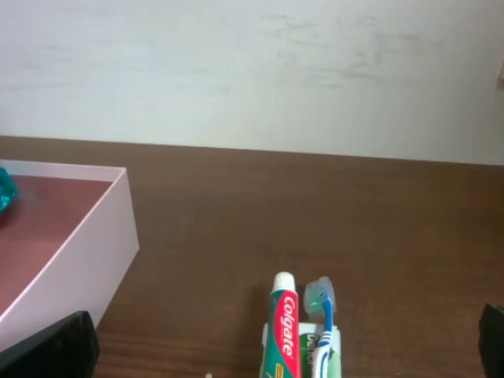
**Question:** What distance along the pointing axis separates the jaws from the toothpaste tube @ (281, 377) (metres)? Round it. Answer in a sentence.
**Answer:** For the fingertips to be even with the toothpaste tube @ (281, 377), the arm must advance 0.08 m.

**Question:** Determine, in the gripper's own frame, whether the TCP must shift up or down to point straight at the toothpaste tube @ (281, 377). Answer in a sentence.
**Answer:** In the gripper's own frame, pointing straight at the toothpaste tube @ (281, 377) requires the gripper to move down.

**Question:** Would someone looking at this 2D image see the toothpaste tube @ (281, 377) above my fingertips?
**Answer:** No.

